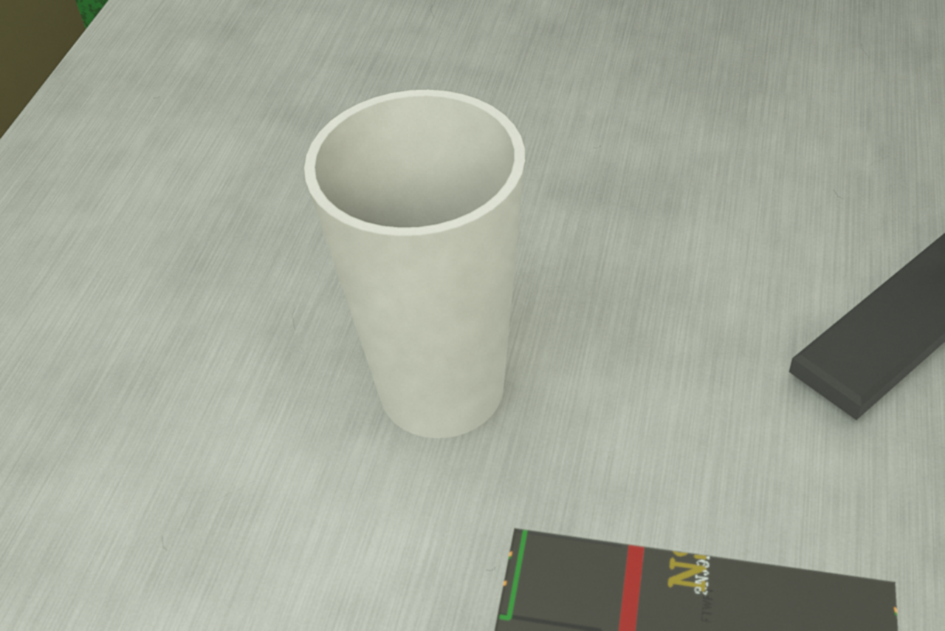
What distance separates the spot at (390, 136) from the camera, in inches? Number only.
14.5
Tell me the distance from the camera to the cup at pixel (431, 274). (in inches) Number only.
13.1
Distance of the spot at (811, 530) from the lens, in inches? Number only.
14.7
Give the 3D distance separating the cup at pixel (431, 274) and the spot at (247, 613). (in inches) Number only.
5.0
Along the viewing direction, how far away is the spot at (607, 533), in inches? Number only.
14.9
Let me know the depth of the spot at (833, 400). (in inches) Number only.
15.9
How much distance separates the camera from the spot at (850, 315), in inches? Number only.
16.5
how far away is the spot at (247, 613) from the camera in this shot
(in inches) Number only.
14.4
